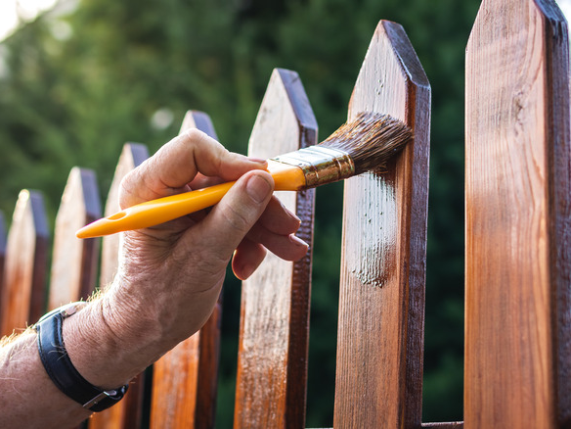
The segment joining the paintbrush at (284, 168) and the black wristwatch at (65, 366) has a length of 20cm.
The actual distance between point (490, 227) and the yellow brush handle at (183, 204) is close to 17cm.
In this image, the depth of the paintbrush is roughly 51cm.
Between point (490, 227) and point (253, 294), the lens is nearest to point (490, 227).
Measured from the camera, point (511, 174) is 50cm away.
